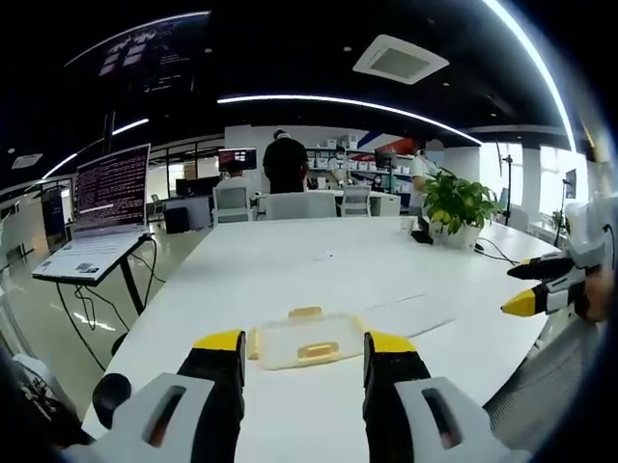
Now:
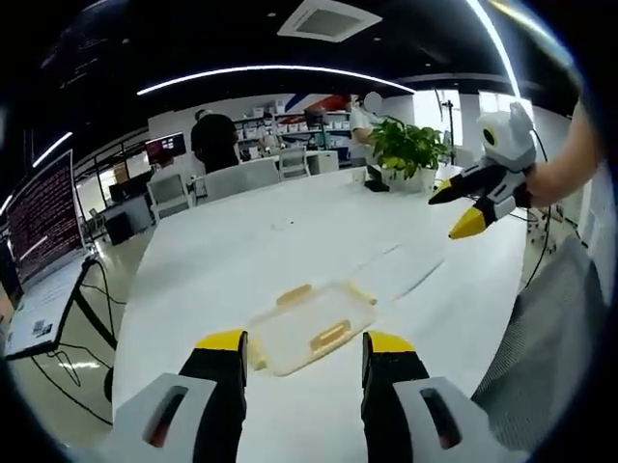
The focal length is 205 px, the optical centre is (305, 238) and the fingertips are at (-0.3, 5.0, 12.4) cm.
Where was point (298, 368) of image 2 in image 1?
[284, 368]
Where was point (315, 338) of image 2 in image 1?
[303, 347]
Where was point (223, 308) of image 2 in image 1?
[243, 309]
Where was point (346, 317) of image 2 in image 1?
[336, 340]
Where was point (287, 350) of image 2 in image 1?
[280, 352]
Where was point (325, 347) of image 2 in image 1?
[311, 359]
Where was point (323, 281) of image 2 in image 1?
[335, 311]
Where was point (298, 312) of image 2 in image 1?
[303, 327]
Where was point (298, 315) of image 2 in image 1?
[301, 330]
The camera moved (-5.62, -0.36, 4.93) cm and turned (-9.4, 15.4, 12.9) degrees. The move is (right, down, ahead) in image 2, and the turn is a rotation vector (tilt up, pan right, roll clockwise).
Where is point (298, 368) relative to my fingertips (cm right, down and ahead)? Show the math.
Same point in image 1: (284, 368)
Lens distortion: large, but it mostly cancels out here
Corrected for the turn = (284, 368) rotated by (9.4, -15.4, -12.9) degrees = (256, 337)
Disparity in x = 256 - 298 = -42 px
Pixels from centre = 256 - 305 = -49 px
Depth = (focal length * move right - pixels from centre * move ahead) / disparity = (205 * (-5.62) - (-49) * 4.93) / (-42) = (-1152.1 - (-241.57)) / (-42) = -910.53 / (-42) = 21.7 cm
Right of the camera ~ -0.8 cm
Down from the camera ~ 16.2 cm
From the fingertips = (right, down, depth) - fingertips = (-0.8, 16.2, 21.7) - (-0.3, 5.0, 12.4) = (-0.5, 11.2, 9.3) cm
Is that point where the fingertips would close? no
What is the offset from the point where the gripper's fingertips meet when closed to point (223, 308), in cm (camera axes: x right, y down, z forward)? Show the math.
Same point in image 1: (243, 309)
Lens distortion: too large to triangulate
Estimated depth ~ 32.3 cm
Right of the camera ~ -14.4 cm
Down from the camera ~ 12.2 cm
From the fingertips = (right, down, depth) - fingertips = (-14.4, 12.2, 32.3) - (-0.3, 5.0, 12.4) = (-14.1, 7.2, 19.9) cm
Is that point where the fingertips would close? no
